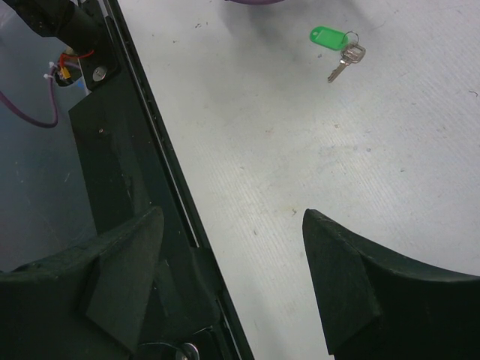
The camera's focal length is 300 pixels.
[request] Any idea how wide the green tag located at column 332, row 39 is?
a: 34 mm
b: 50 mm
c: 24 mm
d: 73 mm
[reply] c
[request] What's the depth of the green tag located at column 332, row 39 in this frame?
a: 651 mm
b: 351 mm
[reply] b
